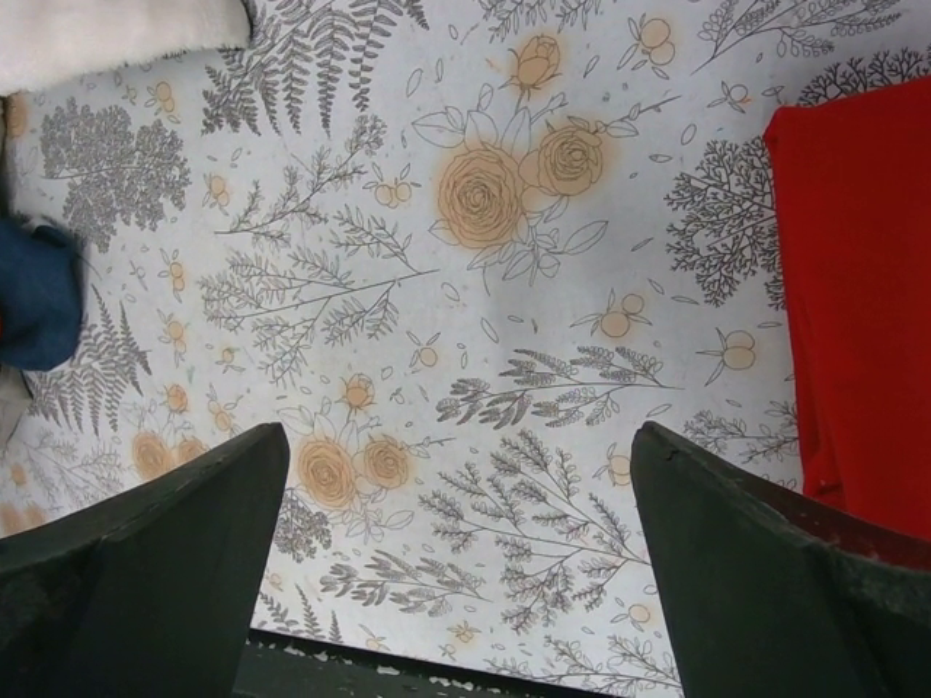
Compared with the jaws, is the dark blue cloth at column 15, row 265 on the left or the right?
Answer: Left.
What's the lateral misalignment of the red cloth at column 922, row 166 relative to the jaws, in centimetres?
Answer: Right 13.2 centimetres.
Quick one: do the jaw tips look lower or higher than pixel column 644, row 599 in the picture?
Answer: Higher.
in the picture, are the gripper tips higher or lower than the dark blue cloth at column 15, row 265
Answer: Lower.
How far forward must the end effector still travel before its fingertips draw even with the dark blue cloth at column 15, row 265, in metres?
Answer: 0.211 metres.
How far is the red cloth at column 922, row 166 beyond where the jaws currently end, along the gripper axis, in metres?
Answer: 0.073 metres.
